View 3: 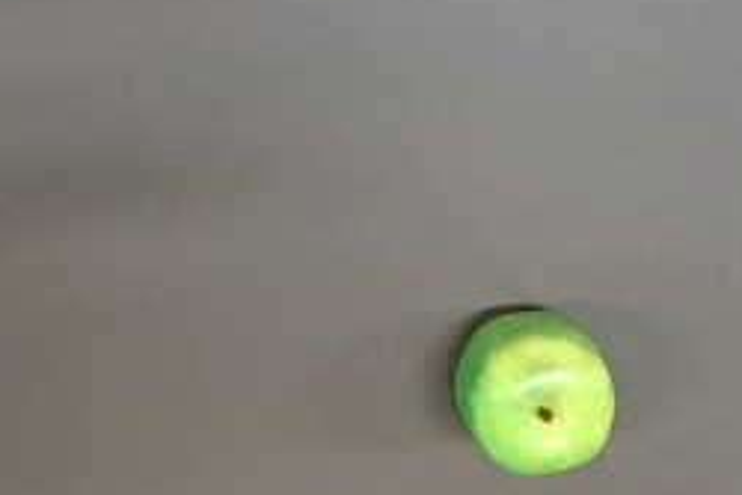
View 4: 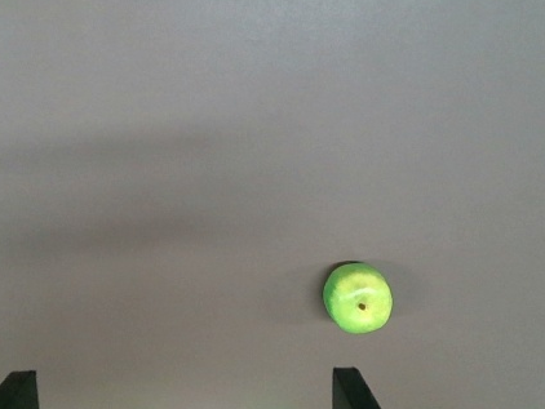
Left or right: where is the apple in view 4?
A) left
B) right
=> B)
